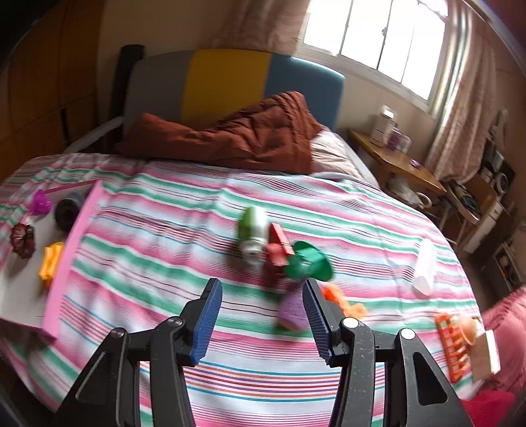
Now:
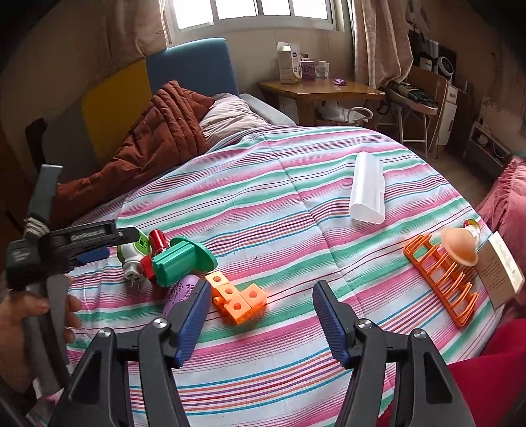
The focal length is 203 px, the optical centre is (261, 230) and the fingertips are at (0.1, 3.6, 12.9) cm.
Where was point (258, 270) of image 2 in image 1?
[355, 295]
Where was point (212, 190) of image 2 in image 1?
[323, 214]
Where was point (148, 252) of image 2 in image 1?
[265, 240]
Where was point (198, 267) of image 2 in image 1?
[316, 274]
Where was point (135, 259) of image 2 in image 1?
[262, 241]
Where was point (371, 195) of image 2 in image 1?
[428, 274]
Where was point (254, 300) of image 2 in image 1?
[360, 315]
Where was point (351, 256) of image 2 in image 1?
[409, 309]
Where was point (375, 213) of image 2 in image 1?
[428, 287]
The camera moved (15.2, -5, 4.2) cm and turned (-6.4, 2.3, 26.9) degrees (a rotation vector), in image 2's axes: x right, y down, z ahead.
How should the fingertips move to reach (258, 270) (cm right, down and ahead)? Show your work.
In image 1: (355, 295)
Lens distortion: too large to triangulate
Depth by eye: about 23.2 cm
Right of the camera = (x - centre x) * depth / focal length = (258 - 261) * 23.2 / 203 = -0.3 cm
Down from the camera = (y - centre y) * depth / focal length = (270 - 230) * 23.2 / 203 = 4.6 cm
From the fingertips = (right, down, depth) - fingertips = (-0.3, 4.6, 23.2) - (0.1, 3.6, 12.9) = (-0.4, 1.0, 10.3) cm
Between the fingers? no
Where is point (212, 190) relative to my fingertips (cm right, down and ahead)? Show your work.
In image 1: (323, 214)
Lens distortion: small
With the camera's turn undone = (323, 214) rotated by (6.4, -2.3, -26.9) degrees = (296, 167)
Disparity in x = 296 - 212 = 84 px
Pixels from centre = 296 - 261 = 35 px
Depth = (focal length * move right - pixels from centre * move ahead) / disparity = (203 * 15.2 - 35 * 4.2) / 84 = (3085.6 - 147) / 84 = 2938.6 / 84 = 35.0 cm
Right of the camera: about -8.7 cm
Down from the camera: about -7.1 cm
From the fingertips = (right, down, depth) - fingertips = (-8.7, -7.1, 35.0) - (0.1, 3.6, 12.9) = (-8.8, -10.7, 22.1) cm
Between the fingers? no
